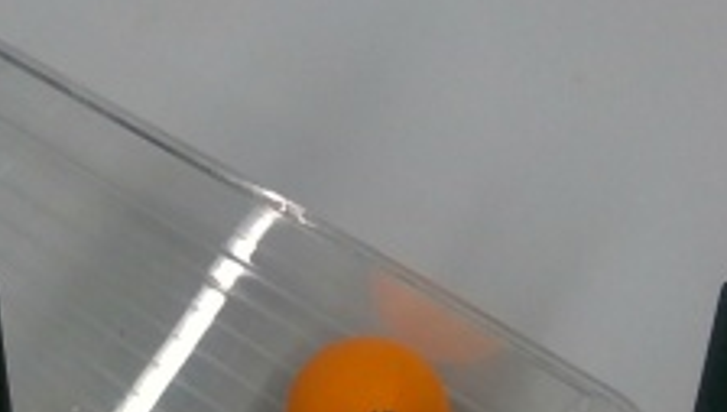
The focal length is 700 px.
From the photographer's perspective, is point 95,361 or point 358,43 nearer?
point 95,361

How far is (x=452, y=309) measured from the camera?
0.207 meters

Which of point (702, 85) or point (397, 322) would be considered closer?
point (397, 322)

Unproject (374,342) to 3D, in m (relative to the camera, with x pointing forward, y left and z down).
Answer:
(0.172, -0.002, 0.034)

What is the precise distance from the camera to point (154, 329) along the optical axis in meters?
0.209

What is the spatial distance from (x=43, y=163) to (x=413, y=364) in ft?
0.488

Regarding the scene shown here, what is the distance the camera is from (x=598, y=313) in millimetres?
205

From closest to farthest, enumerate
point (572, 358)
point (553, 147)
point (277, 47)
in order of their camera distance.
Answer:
point (572, 358) → point (553, 147) → point (277, 47)

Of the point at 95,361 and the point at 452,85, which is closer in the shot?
the point at 95,361

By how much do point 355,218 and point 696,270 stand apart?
98 millimetres

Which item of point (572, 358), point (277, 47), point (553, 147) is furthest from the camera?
point (277, 47)

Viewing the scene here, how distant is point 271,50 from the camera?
0.247 m

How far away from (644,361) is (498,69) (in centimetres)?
10.1

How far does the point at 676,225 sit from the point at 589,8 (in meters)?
0.078

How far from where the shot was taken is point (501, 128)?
0.229 metres

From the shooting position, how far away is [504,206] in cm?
21.9

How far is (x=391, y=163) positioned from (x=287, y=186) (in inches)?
1.33

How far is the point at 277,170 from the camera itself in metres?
0.229

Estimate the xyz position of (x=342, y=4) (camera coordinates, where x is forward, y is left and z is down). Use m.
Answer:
(0.251, 0.008, -0.070)

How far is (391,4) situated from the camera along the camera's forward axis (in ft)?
0.820

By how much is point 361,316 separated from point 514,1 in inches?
4.68

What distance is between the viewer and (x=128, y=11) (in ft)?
0.847

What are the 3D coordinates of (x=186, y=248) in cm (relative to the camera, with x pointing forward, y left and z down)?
(21.9, 5.6, 1.3)
